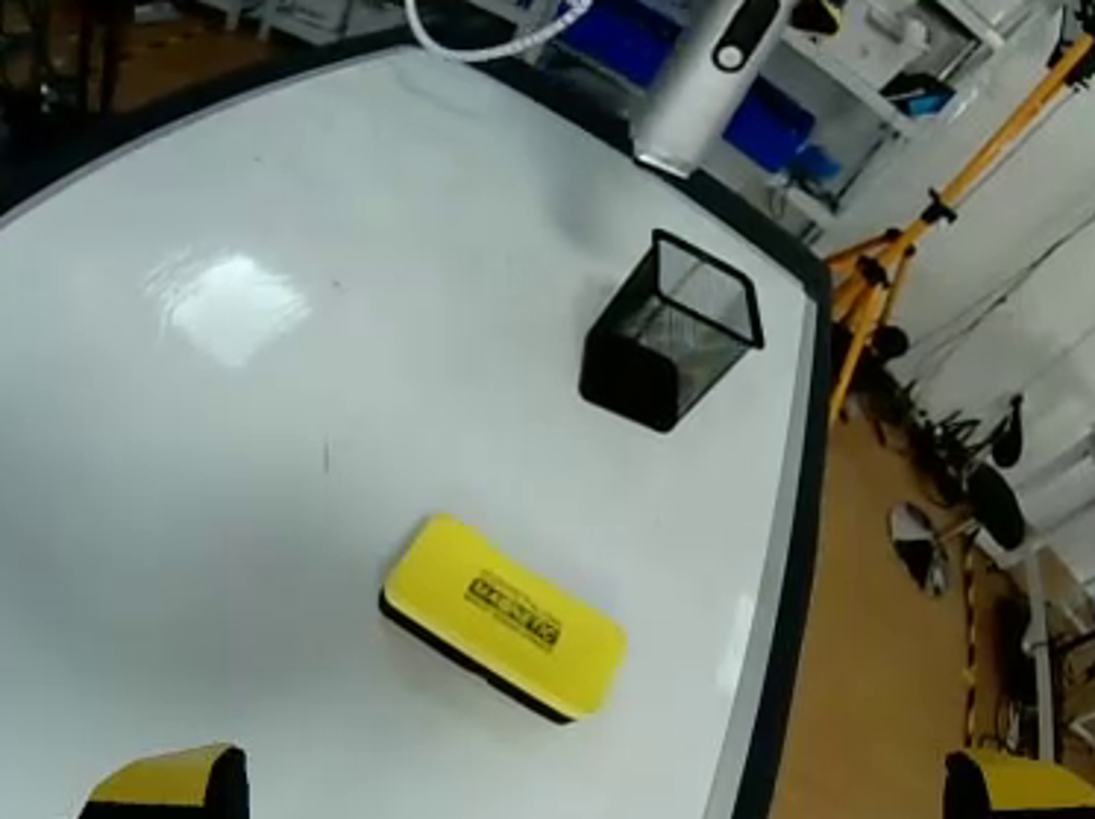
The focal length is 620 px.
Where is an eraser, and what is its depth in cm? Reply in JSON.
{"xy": [497, 614], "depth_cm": 26.6}
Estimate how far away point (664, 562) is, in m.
0.361
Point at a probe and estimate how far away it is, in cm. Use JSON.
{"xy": [735, 39], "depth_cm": 26.5}
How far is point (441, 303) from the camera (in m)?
0.382
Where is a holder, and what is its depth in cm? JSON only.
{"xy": [673, 336], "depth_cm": 35.3}
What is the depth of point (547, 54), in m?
1.648
